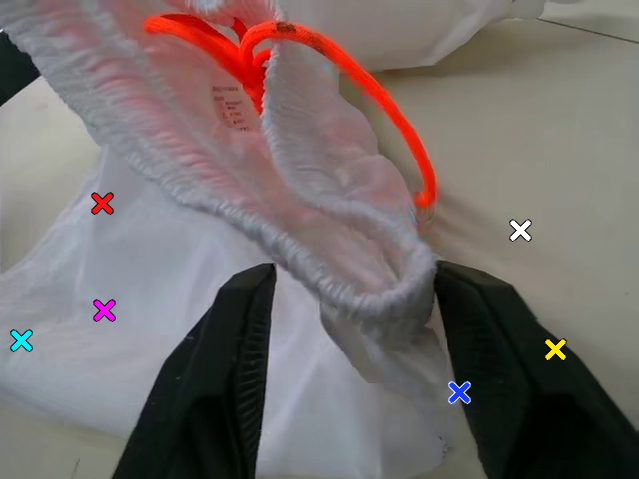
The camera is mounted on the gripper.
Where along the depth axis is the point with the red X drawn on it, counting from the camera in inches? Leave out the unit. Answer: 9.5
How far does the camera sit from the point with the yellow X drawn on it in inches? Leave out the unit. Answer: 2.5
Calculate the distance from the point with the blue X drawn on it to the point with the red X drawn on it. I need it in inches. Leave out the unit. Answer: 9.3
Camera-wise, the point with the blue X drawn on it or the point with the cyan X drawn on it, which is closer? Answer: point with the blue X drawn on it
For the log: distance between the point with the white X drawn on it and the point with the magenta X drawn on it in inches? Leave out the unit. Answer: 8.2
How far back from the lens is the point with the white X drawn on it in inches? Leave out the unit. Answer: 6.0
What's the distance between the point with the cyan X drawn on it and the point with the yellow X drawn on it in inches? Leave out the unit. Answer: 9.7
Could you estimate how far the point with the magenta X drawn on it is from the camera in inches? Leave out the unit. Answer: 8.4
